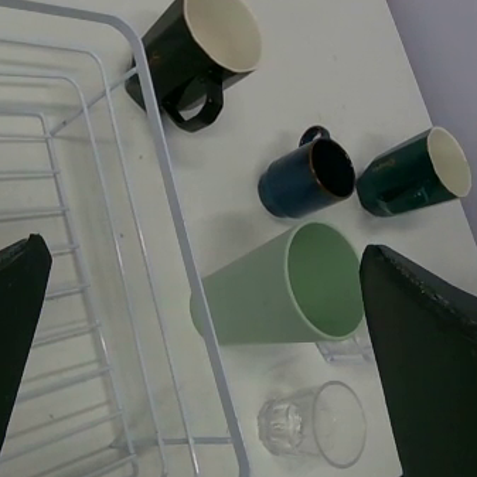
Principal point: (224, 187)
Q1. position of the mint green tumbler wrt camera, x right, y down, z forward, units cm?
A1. (6.3, 6.0, 44.5)

